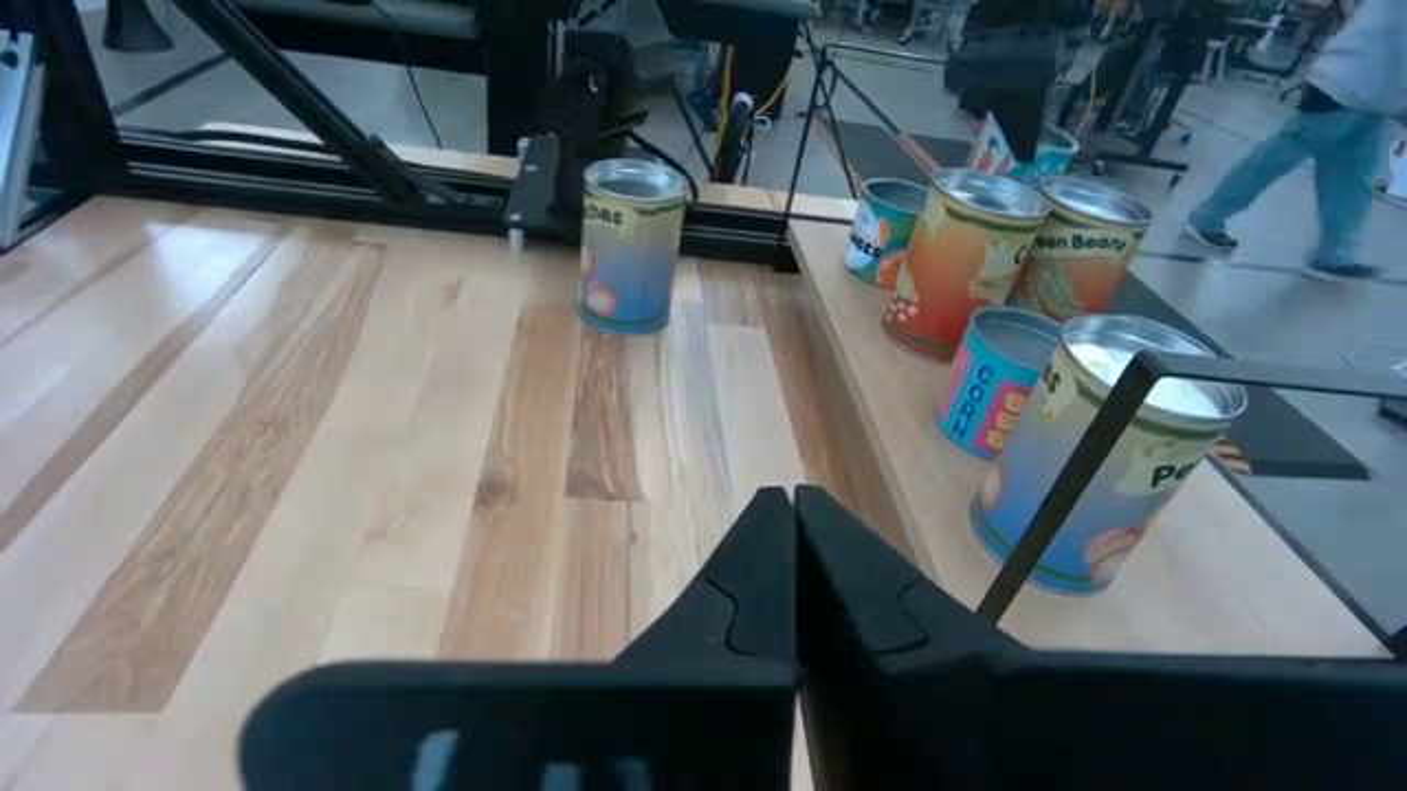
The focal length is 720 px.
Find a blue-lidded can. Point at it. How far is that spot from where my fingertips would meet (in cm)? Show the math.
Where the fingertips would meet: at (780, 523), depth ≈ 10.9 cm
Blue-lidded can: at (1007, 343), depth ≈ 36.3 cm
Ahead = object depth − fingertip depth = 36.3 − 10.9 = 25.4 cm
Right of the fingertips ≈ 14.1 cm
Down from the fingertips ≈ -4.8 cm
Straight-line distance = √(ahead² + right² + down²) = √(25.4² + 14.1² + (-4.8)²) = 29.4 cm
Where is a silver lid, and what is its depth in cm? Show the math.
Position in the image: (1087, 196)
Edges: (1043, 182), (1151, 218)
Apparent size = √((1151 − 1043)² + (218 − 182)²) = 114 px
Real size ≈ 6.7 cm
Depth = focal length × real size / apparent size = 720 × 6.7 / 114 = 42.3 cm
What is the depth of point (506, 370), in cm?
44.3
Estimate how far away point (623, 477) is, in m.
0.384
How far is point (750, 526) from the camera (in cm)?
8.8
